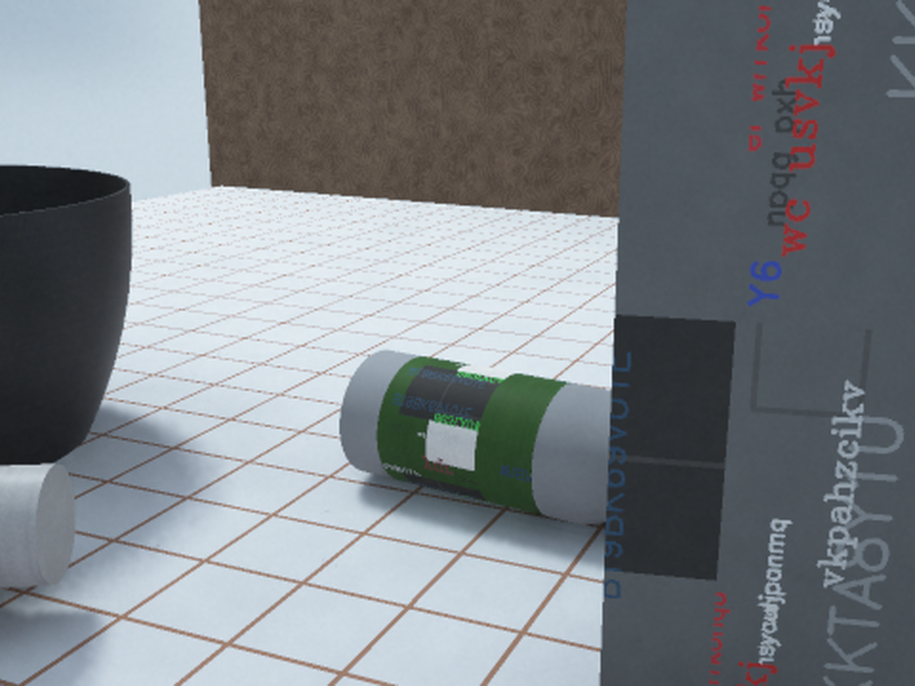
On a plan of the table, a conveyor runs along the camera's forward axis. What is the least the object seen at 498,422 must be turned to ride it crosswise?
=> 32°
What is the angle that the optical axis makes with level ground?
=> 16°
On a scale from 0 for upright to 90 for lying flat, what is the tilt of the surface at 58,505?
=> 0°
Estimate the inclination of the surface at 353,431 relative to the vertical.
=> 1°
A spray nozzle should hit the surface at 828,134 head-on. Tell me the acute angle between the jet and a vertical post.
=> 90°
